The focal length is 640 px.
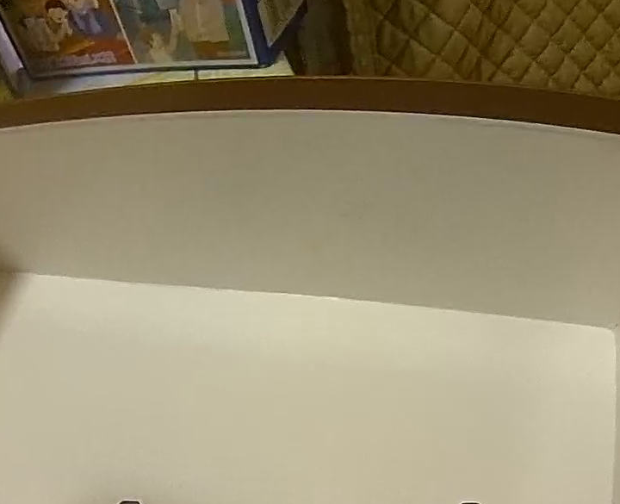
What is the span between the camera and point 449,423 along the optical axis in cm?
24.4

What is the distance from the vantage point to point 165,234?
0.933 feet

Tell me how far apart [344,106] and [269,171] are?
0.146 feet

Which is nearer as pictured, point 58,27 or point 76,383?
point 76,383

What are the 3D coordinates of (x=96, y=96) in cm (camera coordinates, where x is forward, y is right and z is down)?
(23.9, -8.2, -6.3)

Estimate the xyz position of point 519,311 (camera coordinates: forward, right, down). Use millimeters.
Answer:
(265, 89, 24)

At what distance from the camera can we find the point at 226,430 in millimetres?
259

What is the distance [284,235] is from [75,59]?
311 mm

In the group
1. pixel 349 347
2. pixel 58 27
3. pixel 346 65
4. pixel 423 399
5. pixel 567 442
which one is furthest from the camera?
pixel 346 65

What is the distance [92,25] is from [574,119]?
0.377 m

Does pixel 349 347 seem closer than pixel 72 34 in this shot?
Yes

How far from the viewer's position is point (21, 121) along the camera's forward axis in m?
0.250

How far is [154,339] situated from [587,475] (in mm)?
201

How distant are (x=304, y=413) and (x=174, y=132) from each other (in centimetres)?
12.3

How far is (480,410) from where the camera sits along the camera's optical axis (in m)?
0.245

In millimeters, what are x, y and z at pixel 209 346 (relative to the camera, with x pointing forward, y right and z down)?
(288, -46, 42)

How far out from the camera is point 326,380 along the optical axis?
0.875 ft

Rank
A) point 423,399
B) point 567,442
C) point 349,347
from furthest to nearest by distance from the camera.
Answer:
point 349,347 > point 423,399 > point 567,442

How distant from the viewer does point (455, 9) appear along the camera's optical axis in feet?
1.694

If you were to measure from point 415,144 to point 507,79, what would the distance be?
1.413 ft

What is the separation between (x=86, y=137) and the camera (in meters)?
0.247

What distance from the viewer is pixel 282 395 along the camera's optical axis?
0.871 ft
